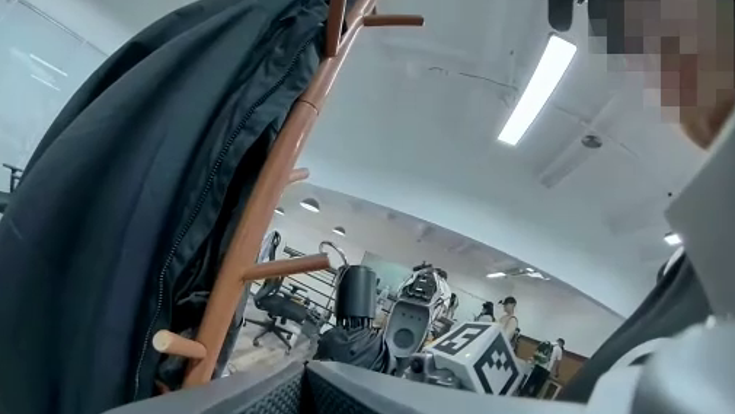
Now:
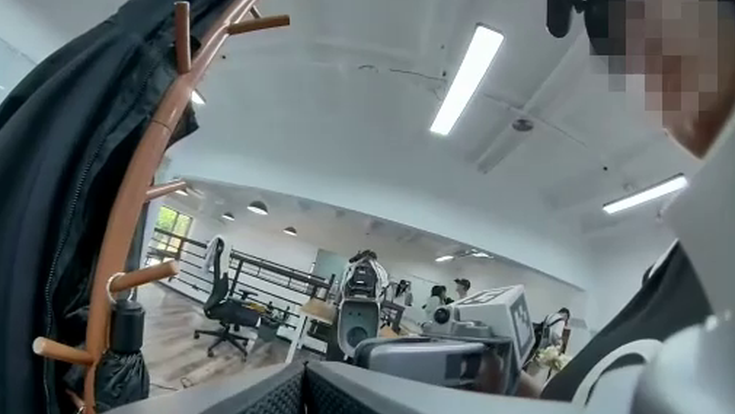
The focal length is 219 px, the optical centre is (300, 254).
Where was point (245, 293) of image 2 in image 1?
[294, 288]
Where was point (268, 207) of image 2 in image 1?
[320, 205]
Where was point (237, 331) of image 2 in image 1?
[283, 324]
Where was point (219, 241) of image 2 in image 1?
[275, 234]
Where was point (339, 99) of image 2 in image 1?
[403, 100]
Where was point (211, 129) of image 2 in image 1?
hidden
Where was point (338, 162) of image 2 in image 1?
[397, 164]
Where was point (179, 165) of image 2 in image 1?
hidden
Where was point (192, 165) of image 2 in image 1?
hidden
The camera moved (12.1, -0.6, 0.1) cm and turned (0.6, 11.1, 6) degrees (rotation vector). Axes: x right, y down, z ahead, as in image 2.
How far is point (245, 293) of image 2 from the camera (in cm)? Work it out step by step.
In image 1: (294, 288)
Lens distortion: small
Corrected for the turn = (294, 288) rotated by (-0.6, -11.1, -6) degrees = (255, 294)
Parallax in x = 255 - 245 = 10 px
Pixels from centre = 255 - 300 = -45 px
Depth = (focal length * move right - pixels from centre * move ahead) / parallax = (219 * 12.1 - (-45) * 0.1) / 10 = (2649.9 - (-4.5)) / 10 = 2654.4 / 10 = 265.4 cm
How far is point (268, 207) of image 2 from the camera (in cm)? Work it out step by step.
In image 1: (320, 205)
Lens distortion: small
Corrected for the turn = (320, 205) rotated by (-0.6, -11.1, -6) degrees = (272, 208)
Parallax in x = 272 - 268 = 4 px, too small to triangulate
Depth ~ 463.9 cm
